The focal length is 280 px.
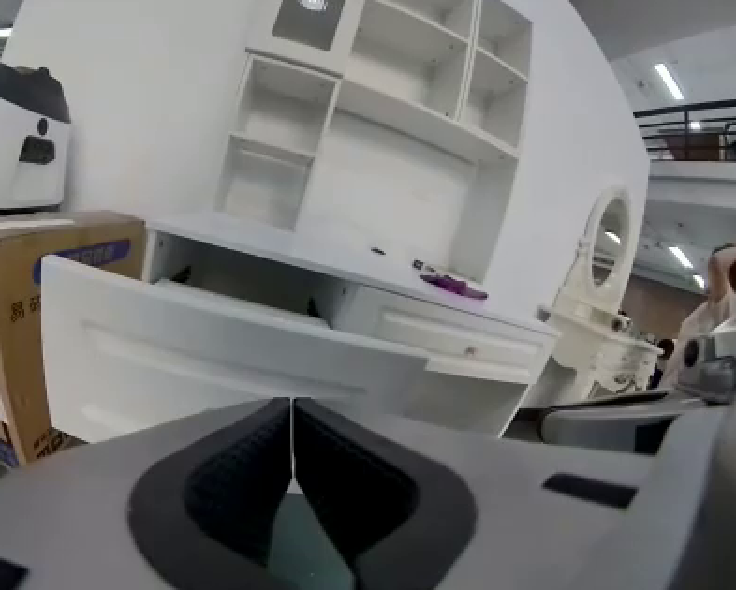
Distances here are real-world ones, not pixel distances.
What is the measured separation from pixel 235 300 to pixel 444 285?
20.03 inches

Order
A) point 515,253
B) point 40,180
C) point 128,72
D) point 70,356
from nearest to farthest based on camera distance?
point 70,356 → point 40,180 → point 128,72 → point 515,253

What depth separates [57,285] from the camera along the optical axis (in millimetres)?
154

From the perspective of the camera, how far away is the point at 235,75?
0.744 meters

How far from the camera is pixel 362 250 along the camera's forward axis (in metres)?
1.100

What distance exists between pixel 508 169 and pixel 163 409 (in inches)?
47.27

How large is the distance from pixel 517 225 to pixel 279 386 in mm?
1401

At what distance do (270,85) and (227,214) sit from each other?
476mm

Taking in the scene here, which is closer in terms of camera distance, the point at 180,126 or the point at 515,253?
the point at 180,126

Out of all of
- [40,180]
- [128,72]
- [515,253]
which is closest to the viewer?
[40,180]

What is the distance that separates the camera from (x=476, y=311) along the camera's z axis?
2.003 ft

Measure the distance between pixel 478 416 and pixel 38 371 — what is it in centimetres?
120.5

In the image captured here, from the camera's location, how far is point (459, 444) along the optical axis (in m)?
0.075

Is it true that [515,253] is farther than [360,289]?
Yes

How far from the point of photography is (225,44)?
691mm

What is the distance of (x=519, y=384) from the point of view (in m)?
0.795

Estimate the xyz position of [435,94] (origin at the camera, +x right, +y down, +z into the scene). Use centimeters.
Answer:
(29.4, -74.2, 94.5)

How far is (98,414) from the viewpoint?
200mm

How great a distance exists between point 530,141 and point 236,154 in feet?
4.348

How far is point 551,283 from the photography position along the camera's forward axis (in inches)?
60.48

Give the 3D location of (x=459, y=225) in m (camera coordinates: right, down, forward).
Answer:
(0.398, -0.287, 1.207)

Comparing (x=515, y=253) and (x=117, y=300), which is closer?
(x=117, y=300)

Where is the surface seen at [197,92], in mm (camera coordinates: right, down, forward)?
(-564, -719, 719)
